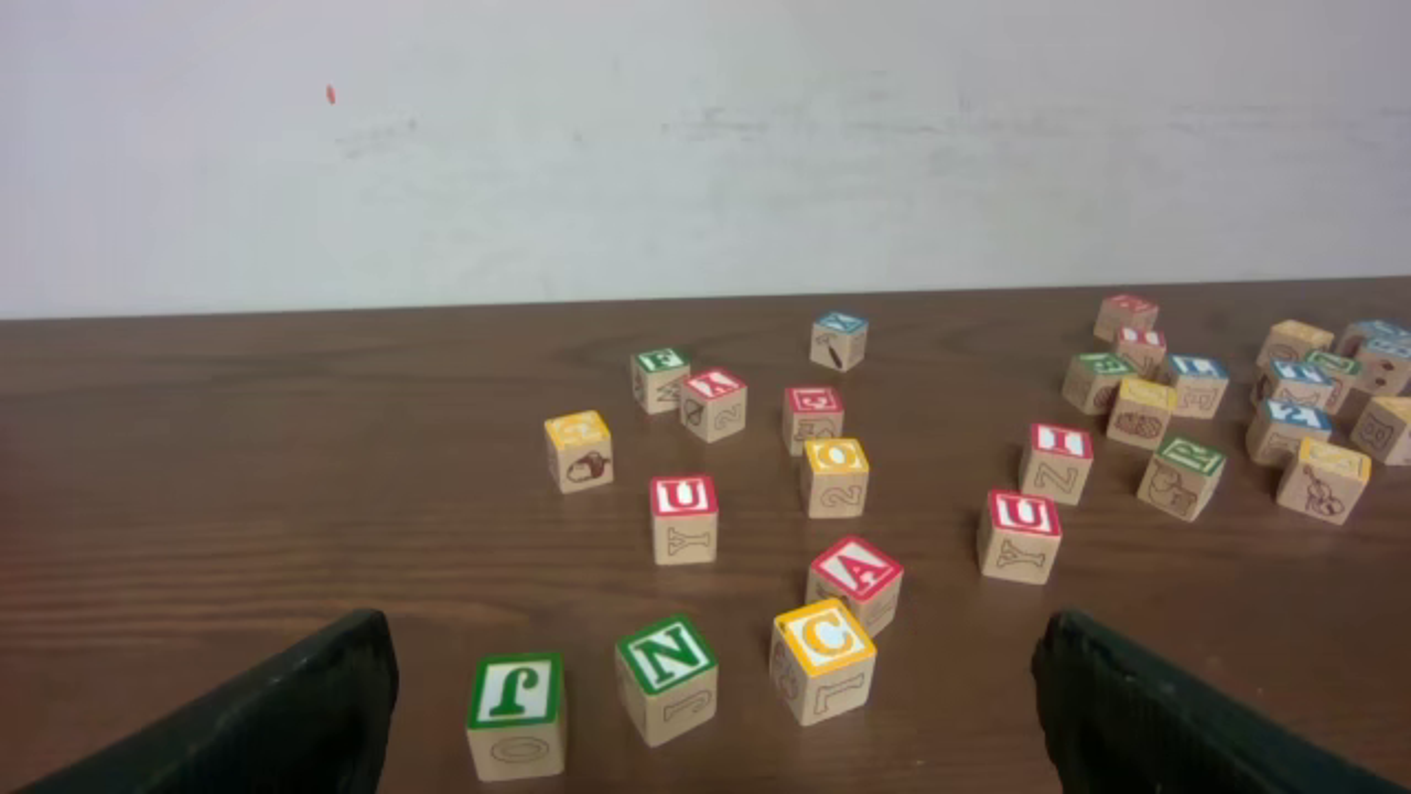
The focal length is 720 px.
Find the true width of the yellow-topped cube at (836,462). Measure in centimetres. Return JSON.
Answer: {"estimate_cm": 3.2}
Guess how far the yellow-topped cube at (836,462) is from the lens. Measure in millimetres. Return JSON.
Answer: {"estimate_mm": 365}
